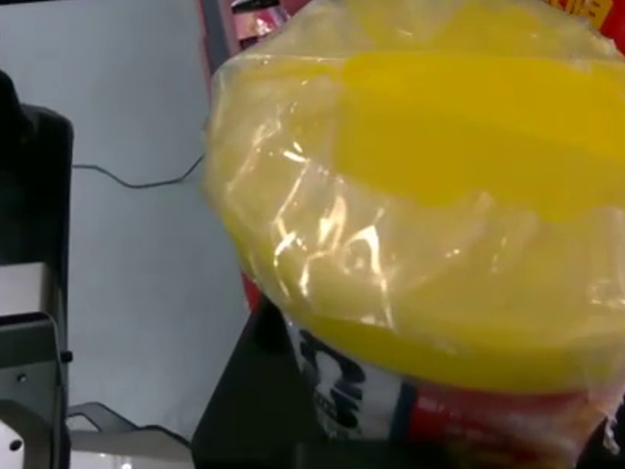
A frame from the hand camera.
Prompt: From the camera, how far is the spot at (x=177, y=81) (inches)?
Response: 65.4 inches

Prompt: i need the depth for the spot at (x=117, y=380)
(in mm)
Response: 1122 millimetres

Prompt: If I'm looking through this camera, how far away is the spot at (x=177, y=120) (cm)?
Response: 155.5 centimetres

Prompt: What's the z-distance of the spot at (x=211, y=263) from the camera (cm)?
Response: 127.2 centimetres

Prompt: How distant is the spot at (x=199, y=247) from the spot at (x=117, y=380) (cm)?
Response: 34.7 centimetres

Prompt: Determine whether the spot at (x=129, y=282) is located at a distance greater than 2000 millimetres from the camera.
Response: nope

